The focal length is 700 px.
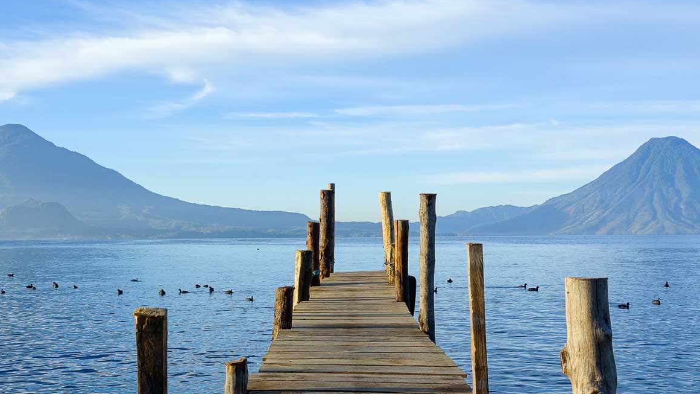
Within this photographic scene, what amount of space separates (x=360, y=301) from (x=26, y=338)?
16028 mm

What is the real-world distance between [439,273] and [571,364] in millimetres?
66163

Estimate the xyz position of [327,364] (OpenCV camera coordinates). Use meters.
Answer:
(-0.28, 2.13, 8.79)

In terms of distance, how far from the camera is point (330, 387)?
7.55 metres

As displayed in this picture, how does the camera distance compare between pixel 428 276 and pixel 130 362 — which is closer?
pixel 428 276

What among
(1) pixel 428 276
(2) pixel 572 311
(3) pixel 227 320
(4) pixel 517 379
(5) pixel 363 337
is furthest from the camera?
(3) pixel 227 320

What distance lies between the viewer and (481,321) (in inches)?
307

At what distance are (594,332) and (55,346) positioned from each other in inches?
896

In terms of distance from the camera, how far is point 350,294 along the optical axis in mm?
17519

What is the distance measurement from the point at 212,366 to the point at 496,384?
775 cm

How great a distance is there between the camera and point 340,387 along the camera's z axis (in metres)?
7.52

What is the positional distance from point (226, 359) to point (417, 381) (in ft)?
44.3

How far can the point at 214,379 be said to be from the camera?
57.6ft

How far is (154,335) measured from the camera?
5498mm

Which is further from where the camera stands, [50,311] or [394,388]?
[50,311]

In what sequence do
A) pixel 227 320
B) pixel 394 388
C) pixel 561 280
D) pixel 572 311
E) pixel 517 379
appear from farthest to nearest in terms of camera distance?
pixel 561 280 → pixel 227 320 → pixel 517 379 → pixel 394 388 → pixel 572 311

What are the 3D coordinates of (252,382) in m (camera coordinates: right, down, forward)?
(-1.10, 2.10, 7.77)

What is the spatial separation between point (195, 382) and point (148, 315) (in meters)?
12.4

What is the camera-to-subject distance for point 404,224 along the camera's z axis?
1583 centimetres

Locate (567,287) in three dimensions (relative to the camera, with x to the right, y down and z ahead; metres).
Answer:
(1.46, 0.61, 4.74)

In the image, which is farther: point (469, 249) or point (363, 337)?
point (363, 337)

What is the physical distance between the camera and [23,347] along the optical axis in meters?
23.4

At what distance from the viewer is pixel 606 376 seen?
4.63m
